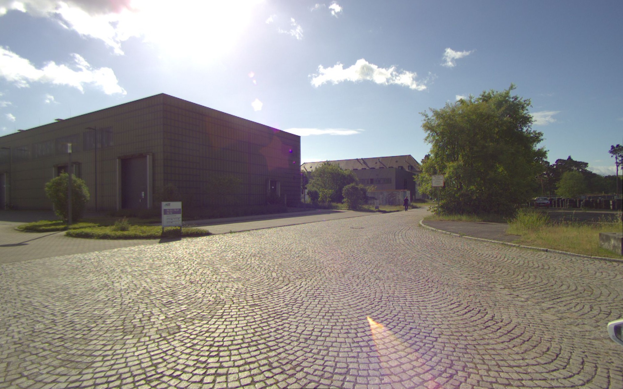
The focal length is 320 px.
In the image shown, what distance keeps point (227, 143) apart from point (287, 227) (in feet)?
71.2

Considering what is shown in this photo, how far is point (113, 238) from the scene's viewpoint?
1165cm

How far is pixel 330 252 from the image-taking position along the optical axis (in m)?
9.06

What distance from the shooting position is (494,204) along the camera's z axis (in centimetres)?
2180

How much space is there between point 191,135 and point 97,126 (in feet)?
35.4

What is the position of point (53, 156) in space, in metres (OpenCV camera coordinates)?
(-30.92, -4.57, 37.89)

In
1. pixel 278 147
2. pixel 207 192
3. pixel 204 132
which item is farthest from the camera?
pixel 278 147

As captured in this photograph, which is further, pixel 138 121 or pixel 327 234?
pixel 138 121

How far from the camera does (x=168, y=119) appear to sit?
94.1ft

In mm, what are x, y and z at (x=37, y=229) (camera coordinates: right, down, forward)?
(-12749, 1426, 14754)

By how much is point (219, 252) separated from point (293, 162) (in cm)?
3804

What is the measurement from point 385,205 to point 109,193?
31768 millimetres

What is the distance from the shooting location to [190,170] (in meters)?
30.7

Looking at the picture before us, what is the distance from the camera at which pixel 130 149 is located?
30444mm

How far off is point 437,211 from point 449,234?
34.6 feet

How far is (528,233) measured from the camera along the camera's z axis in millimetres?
11541

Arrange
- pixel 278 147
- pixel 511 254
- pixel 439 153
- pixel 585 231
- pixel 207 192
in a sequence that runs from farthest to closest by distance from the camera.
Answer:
pixel 278 147
pixel 207 192
pixel 439 153
pixel 585 231
pixel 511 254

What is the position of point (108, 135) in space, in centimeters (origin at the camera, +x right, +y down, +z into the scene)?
(-2044, -593, 3177)

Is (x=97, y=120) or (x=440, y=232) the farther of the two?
(x=97, y=120)

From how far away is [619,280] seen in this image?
6.09 meters

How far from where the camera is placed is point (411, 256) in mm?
8771

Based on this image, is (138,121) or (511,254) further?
(138,121)

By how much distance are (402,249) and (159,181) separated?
24849 mm
